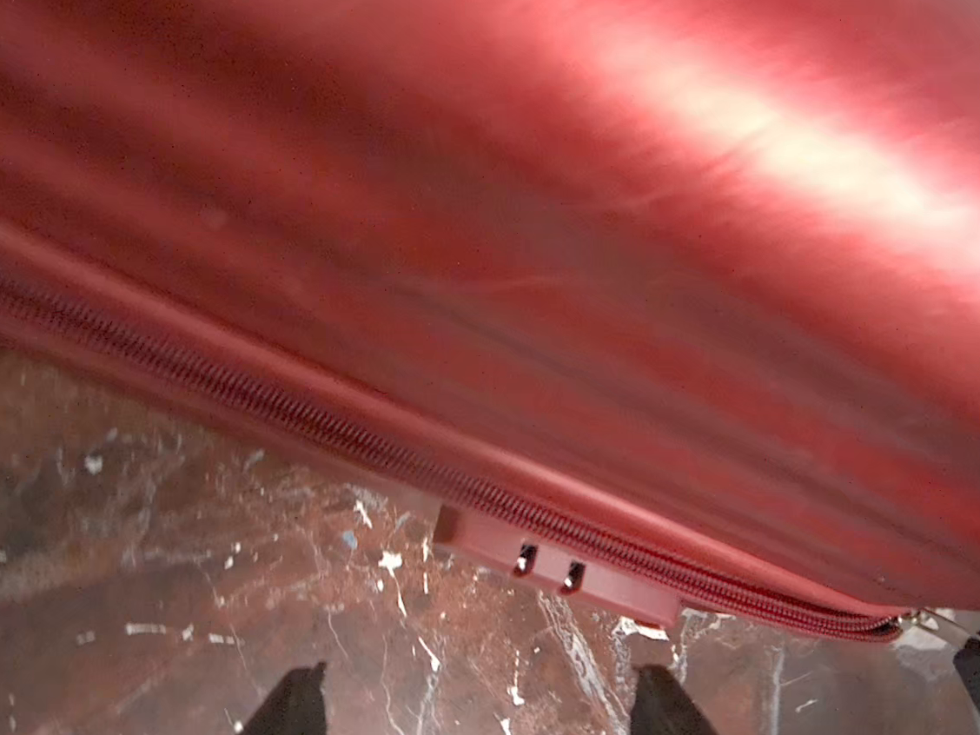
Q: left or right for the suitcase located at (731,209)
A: Right
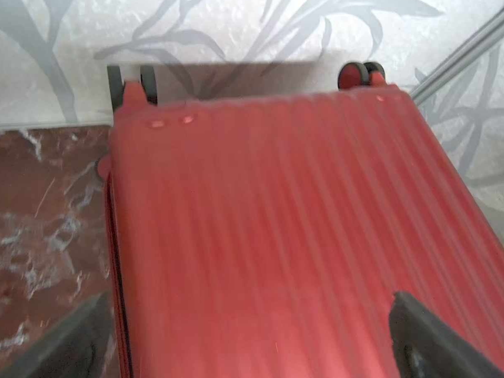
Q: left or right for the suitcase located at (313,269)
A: Right
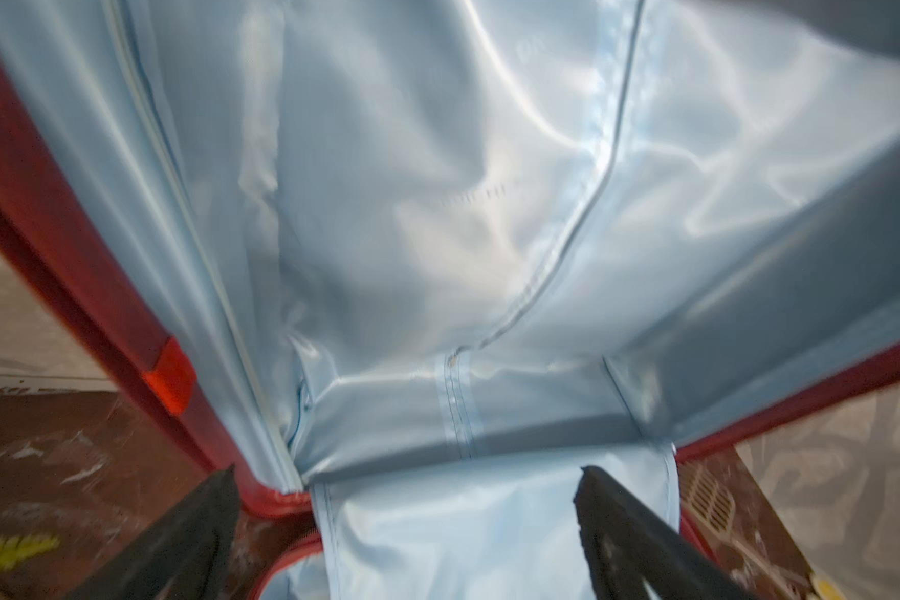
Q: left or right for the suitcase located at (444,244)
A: Right
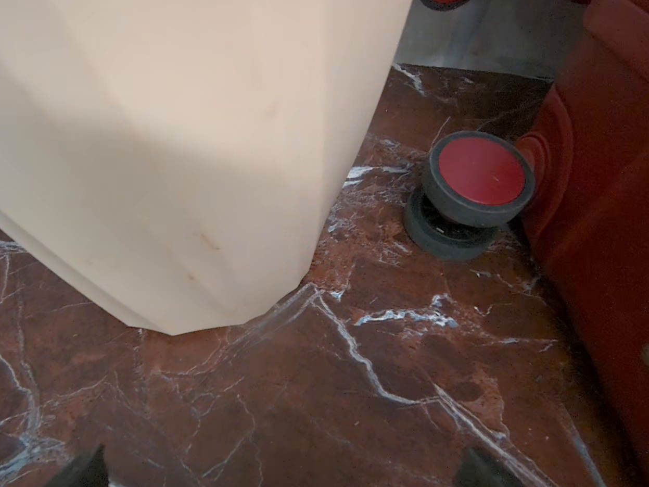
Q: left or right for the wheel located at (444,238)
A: Right
